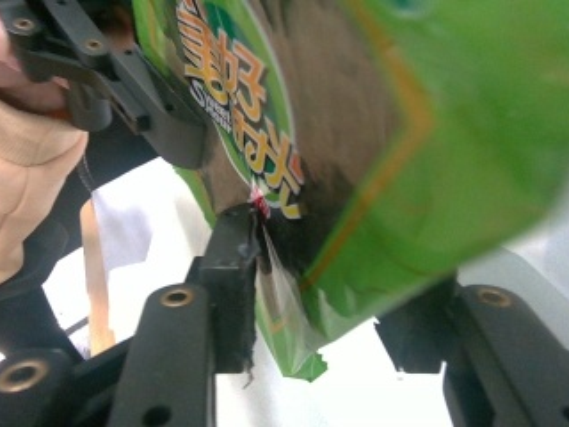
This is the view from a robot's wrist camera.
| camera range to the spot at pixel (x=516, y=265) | 22.7 centimetres |
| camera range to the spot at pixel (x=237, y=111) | 9.9 centimetres |
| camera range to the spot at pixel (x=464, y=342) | 6.8 centimetres |
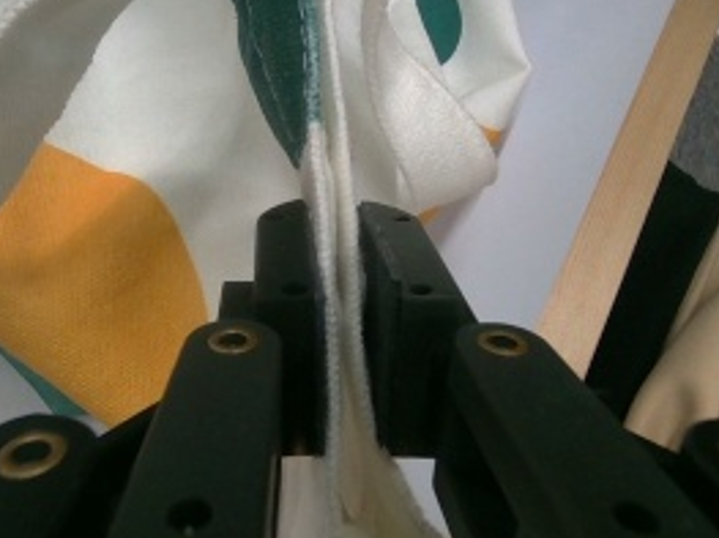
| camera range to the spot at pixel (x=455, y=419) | 8.0 centimetres |
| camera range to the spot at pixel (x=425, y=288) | 8.7 centimetres |
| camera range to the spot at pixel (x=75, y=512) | 5.2 centimetres |
